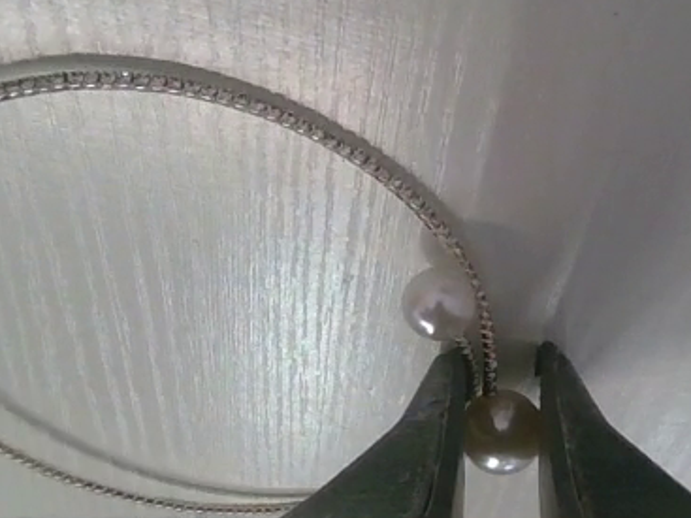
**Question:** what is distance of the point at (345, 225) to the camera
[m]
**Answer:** around 0.131 m

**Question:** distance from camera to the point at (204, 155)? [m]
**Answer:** around 0.127 m

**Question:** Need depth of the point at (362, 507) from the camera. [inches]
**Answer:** around 3.2 in

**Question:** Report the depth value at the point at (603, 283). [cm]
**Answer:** around 12.9 cm

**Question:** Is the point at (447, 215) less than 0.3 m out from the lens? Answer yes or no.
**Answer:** yes

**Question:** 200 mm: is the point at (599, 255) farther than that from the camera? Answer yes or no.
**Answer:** no

